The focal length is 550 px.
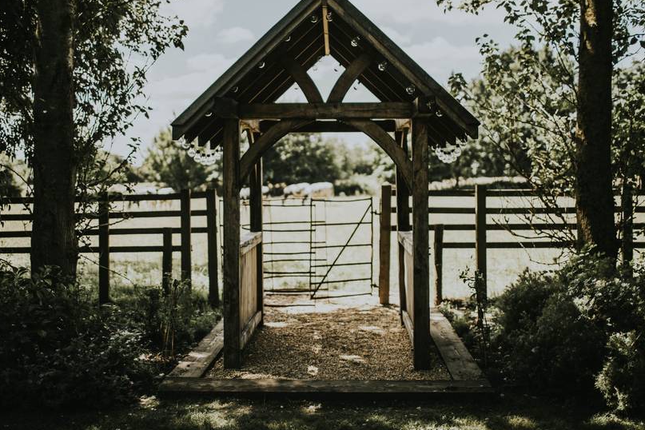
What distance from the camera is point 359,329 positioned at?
8.75 meters

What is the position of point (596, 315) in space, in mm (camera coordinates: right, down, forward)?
(2890, 1056, 5894)

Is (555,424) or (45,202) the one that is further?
(45,202)

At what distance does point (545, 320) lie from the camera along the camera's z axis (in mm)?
6179

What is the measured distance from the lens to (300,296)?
11.5m

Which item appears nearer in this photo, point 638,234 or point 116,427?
point 116,427

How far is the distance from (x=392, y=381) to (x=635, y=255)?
10592mm

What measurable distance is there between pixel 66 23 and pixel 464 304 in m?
7.82

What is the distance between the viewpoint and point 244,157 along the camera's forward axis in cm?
661

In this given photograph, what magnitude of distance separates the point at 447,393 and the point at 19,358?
4539 millimetres

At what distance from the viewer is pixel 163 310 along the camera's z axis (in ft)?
26.2

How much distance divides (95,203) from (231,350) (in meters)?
3.73

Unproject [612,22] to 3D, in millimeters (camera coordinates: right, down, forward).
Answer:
(3718, -2465, 7073)

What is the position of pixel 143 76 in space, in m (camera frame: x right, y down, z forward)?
(-2.84, -2.20, 8.62)

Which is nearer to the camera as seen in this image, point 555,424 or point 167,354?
point 555,424

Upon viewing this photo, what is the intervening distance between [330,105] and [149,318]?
4.05m

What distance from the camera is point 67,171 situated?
6679mm

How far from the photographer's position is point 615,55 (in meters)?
7.84

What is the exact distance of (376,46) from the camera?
20.6 feet

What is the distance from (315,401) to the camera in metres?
5.86

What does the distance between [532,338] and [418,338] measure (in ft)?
4.24

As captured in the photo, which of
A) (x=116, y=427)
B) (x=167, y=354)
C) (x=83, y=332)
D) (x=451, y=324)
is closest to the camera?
(x=116, y=427)

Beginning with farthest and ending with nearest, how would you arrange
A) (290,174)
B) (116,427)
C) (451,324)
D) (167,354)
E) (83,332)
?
(290,174)
(451,324)
(167,354)
(83,332)
(116,427)
